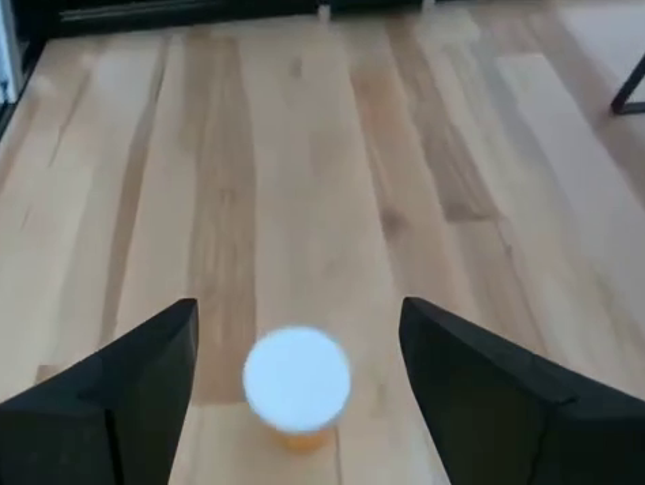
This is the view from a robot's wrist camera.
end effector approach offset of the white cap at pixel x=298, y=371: 6.0 cm
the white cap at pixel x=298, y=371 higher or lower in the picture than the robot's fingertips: lower
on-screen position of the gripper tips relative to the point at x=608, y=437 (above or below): above
